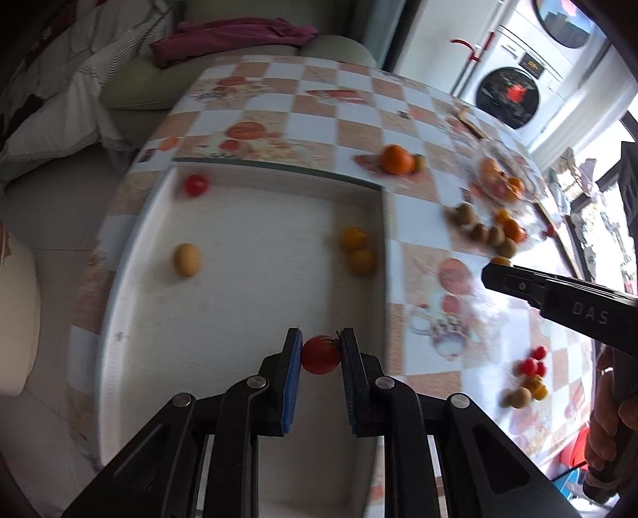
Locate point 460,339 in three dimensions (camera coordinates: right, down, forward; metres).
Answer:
(0.136, 0.066, 0.206)

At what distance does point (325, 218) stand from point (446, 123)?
0.35 m

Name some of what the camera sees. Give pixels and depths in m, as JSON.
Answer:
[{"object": "white tray", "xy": [247, 315], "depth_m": 0.181}, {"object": "red cherry tomato", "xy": [319, 360], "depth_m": 0.108}, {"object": "tan fruit", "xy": [186, 259], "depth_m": 0.167}]

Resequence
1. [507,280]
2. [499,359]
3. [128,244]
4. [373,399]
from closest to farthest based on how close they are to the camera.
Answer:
[373,399]
[507,280]
[128,244]
[499,359]

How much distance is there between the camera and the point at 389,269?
17.9 centimetres

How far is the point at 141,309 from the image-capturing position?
16.6 centimetres

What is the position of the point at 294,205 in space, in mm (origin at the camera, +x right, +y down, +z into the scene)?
(-25, -64, 226)

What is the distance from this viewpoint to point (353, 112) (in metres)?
0.31

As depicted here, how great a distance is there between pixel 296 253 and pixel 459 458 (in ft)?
0.61

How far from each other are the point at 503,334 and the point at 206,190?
1.160 ft

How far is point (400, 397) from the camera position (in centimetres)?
6.5

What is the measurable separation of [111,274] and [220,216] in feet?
0.41

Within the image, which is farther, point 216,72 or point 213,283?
point 216,72

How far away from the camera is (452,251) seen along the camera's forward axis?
0.794 feet

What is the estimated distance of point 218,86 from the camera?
0.30 metres

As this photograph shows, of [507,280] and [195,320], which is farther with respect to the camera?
[195,320]

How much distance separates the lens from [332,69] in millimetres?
353

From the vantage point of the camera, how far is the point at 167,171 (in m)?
0.19
